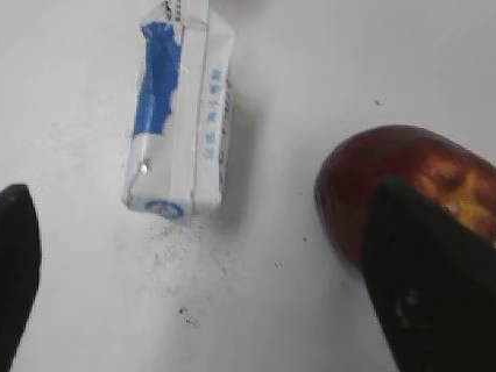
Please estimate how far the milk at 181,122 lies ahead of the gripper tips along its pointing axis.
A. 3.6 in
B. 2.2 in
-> B.
